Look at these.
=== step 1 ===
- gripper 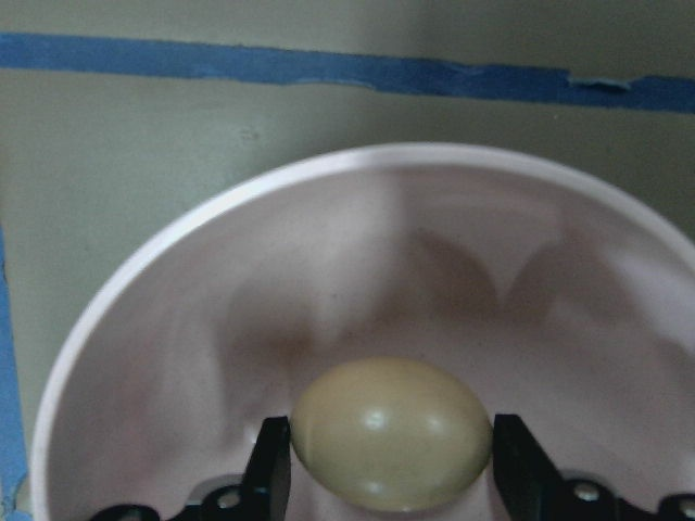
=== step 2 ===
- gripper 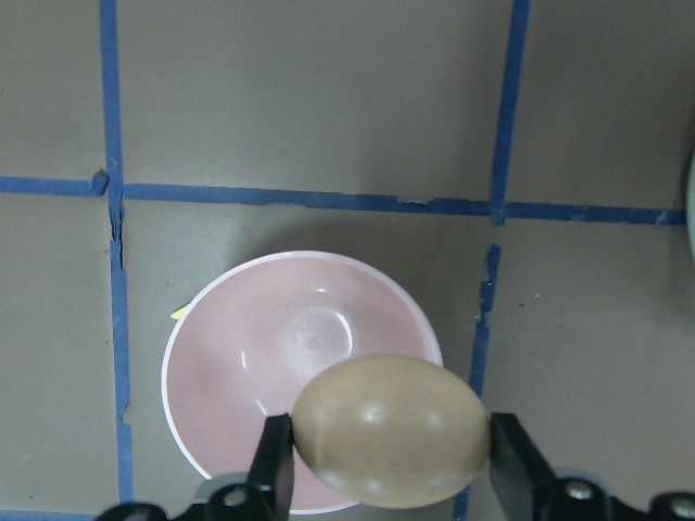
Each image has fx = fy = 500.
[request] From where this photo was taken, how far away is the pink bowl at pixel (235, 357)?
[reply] roughly 31.8 cm
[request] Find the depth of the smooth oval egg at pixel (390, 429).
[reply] roughly 13.6 cm
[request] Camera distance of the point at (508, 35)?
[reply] roughly 29.3 cm
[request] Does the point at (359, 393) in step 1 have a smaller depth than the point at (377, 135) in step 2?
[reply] yep
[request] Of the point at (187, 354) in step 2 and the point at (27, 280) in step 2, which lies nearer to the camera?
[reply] the point at (187, 354) in step 2
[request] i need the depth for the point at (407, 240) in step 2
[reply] roughly 31.8 cm
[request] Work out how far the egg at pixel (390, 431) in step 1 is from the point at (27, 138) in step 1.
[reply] roughly 13.4 cm
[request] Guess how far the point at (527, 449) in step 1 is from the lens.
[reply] roughly 12.9 cm
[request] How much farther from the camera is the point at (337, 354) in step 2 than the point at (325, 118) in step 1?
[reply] 17.5 cm
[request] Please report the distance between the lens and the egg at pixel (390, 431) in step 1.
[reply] roughly 12.8 cm
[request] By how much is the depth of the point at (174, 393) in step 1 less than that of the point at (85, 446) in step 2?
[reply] 21.1 cm
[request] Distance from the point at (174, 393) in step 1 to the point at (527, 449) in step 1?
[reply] roughly 9.4 cm
